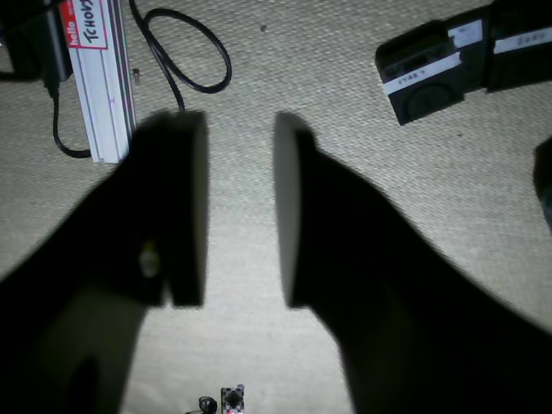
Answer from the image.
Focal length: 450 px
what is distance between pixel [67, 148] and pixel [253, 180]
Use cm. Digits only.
33.5
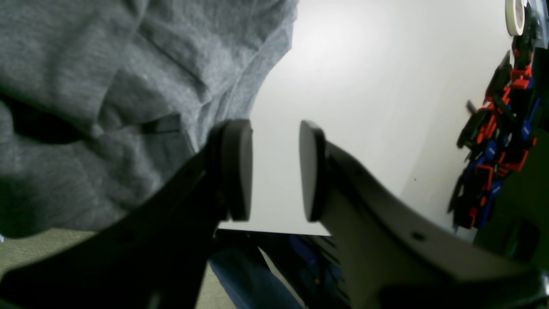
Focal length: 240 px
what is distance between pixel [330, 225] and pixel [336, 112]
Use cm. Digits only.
21.4
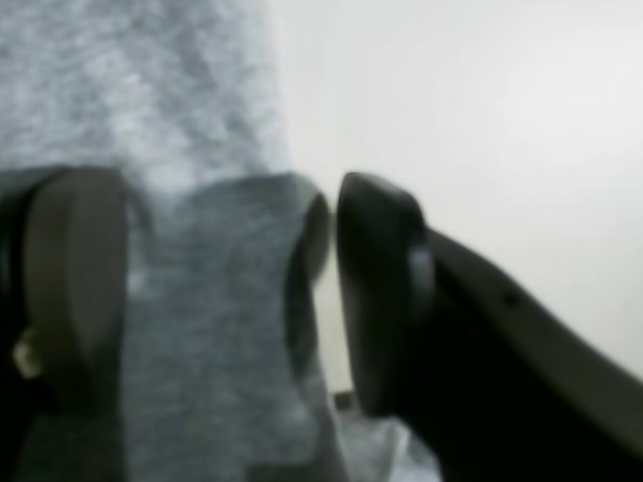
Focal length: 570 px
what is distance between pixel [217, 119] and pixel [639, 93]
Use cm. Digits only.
8.5
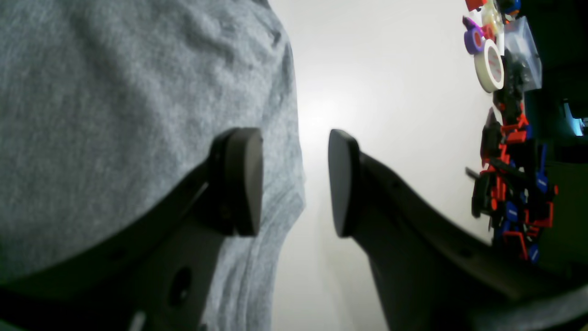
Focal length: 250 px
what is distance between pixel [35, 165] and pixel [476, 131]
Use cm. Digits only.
67.2
